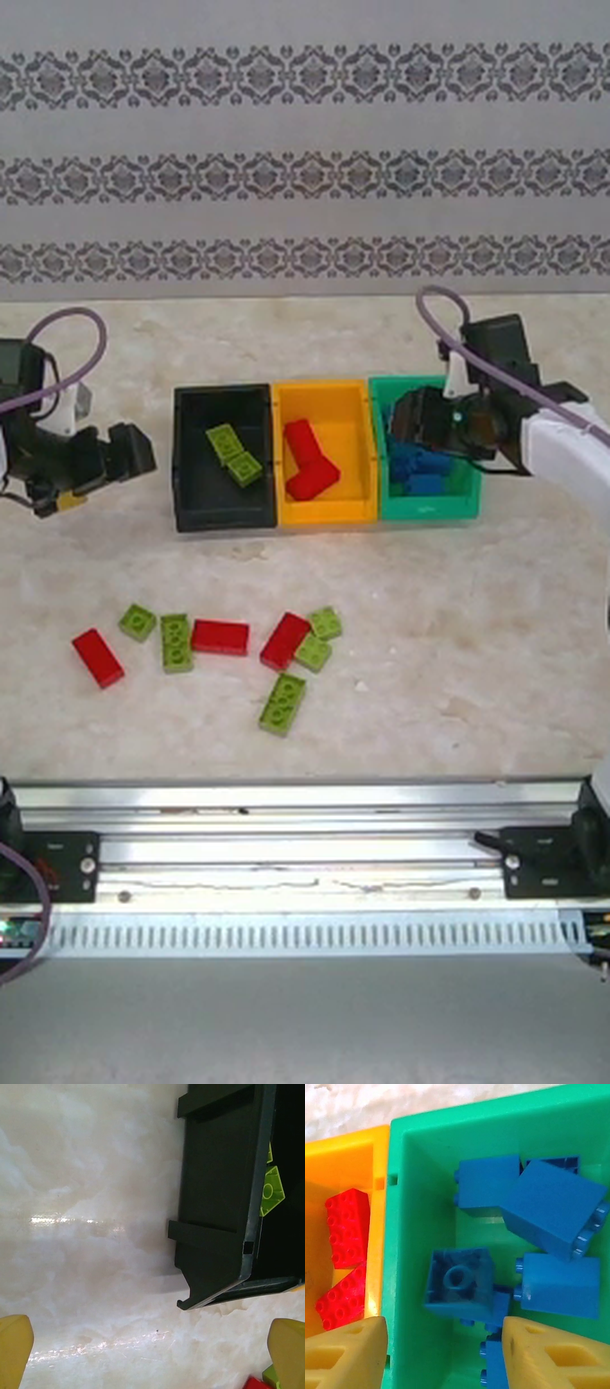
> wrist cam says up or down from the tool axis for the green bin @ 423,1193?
up
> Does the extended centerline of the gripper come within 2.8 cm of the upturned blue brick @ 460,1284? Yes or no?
yes
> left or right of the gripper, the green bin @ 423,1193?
left
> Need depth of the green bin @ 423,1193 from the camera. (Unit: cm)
15.3 cm
